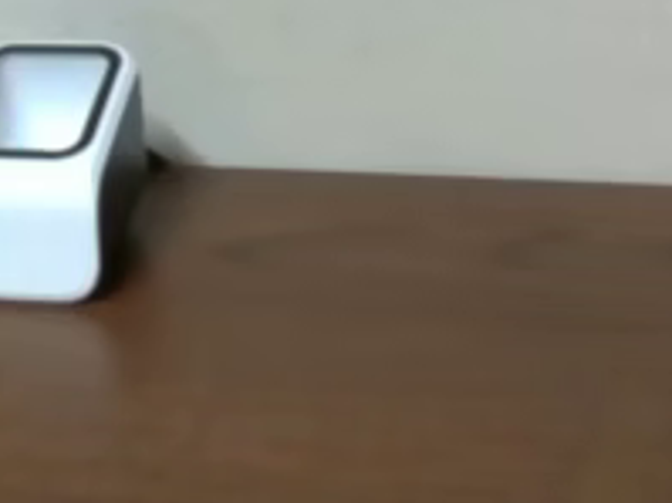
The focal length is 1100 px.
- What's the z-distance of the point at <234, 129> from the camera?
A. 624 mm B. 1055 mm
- A
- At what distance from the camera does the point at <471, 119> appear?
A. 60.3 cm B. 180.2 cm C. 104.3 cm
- A
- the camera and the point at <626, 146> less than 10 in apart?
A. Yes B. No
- B
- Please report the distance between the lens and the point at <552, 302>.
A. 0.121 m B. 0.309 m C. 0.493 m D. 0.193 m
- C
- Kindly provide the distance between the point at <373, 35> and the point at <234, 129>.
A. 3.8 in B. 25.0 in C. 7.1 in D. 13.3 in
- A
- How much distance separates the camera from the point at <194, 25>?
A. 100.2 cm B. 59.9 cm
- B
